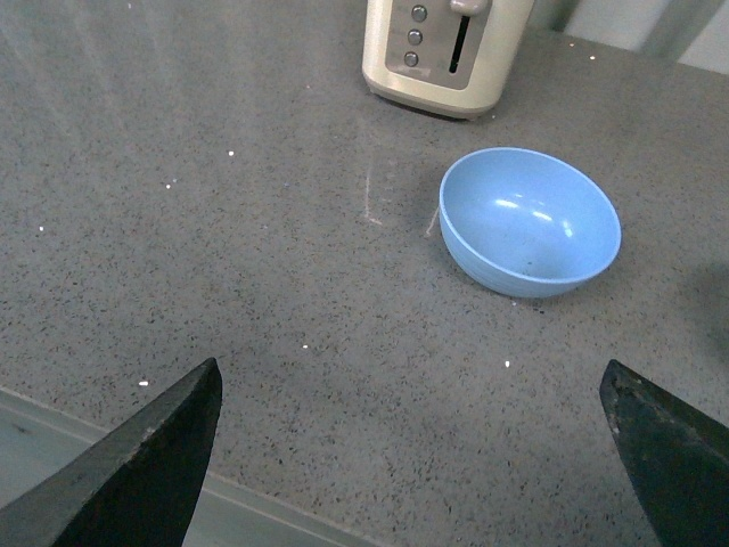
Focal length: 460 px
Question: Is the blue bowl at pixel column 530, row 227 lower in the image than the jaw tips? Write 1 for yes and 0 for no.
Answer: 0

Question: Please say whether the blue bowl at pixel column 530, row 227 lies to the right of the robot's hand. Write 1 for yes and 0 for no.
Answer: 1

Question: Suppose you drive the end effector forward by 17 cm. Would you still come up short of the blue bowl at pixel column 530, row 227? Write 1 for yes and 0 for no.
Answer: 1

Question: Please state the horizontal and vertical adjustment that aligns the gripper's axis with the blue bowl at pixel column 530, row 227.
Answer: 13.0 cm to the right; 8.2 cm down

